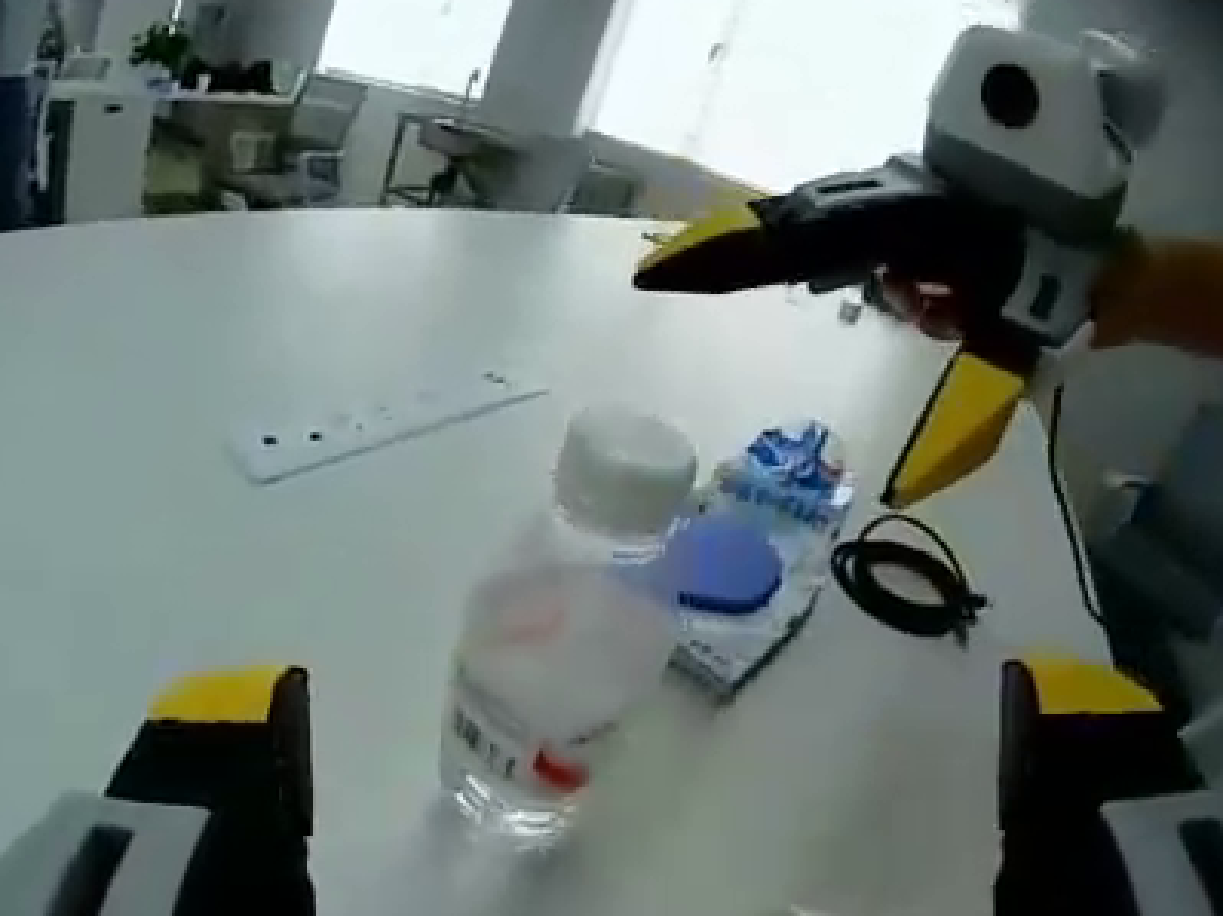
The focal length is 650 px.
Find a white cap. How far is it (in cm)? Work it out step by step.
Position in the image: (626, 470)
Edge pixels: (563, 453), (688, 494)
Size in the image = sqrt((688 - 563)^2 + (494 - 453)^2) = 132 px
Actual size: about 3.0 cm
Distance from the camera = focal length * actual size / size in the image = 650 * 3.0 / 132 = 14.8 cm
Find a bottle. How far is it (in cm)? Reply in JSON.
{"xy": [571, 623], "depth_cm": 14.8}
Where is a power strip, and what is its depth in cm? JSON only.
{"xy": [274, 448], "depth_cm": 36.6}
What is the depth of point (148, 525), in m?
0.262
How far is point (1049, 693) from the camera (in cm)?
8.2
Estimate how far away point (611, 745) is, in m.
0.171
